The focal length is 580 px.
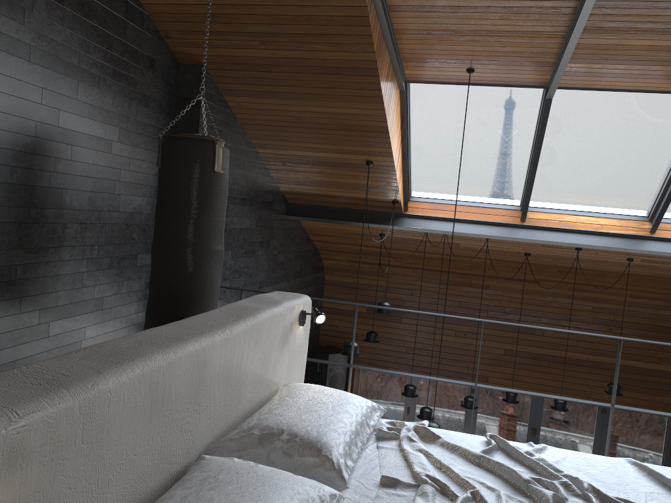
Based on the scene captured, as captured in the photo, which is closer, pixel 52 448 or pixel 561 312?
pixel 52 448

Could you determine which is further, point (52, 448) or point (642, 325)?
point (642, 325)

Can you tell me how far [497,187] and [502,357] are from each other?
3.25m

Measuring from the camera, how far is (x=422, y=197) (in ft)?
22.0

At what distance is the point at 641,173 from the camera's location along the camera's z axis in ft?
19.0

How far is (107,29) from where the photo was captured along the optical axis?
143 inches

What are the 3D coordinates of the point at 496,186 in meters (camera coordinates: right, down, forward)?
(1.76, -0.69, 6.37)

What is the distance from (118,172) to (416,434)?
2645mm

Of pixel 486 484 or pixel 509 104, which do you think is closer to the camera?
pixel 486 484

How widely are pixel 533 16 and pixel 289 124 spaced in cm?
219

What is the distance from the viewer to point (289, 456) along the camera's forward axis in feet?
6.46

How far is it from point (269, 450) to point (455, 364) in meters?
7.14

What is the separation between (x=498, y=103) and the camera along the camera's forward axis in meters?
5.52

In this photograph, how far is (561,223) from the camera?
6316 mm

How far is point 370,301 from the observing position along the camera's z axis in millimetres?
9011

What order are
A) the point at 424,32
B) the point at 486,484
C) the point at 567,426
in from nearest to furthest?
1. the point at 486,484
2. the point at 424,32
3. the point at 567,426

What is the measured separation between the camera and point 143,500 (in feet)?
5.34

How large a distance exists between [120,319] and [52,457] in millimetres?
3034

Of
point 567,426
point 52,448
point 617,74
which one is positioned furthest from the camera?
point 567,426

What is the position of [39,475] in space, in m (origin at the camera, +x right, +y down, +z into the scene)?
(-0.61, 0.47, 1.20)

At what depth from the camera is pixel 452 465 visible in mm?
2259

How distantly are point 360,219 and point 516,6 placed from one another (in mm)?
3316

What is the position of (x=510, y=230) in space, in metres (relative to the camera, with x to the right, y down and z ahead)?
(1.93, -0.22, 6.41)
